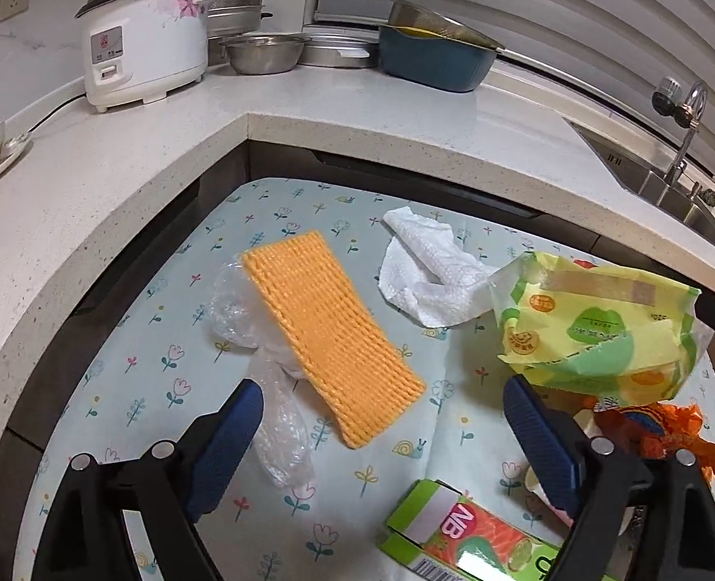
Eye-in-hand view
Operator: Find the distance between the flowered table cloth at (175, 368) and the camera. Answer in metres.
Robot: Maybe 0.213 metres.
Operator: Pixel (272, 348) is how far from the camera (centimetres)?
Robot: The camera is 20.2 centimetres from pixel (272, 348).
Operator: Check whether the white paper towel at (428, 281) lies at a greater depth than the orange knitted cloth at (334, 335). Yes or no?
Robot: Yes
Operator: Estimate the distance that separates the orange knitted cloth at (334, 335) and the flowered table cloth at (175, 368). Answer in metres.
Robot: About 0.125 metres, straight-line.
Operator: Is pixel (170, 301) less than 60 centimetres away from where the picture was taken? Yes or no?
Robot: Yes
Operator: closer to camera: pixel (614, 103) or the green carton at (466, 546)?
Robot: Closer: the green carton at (466, 546)
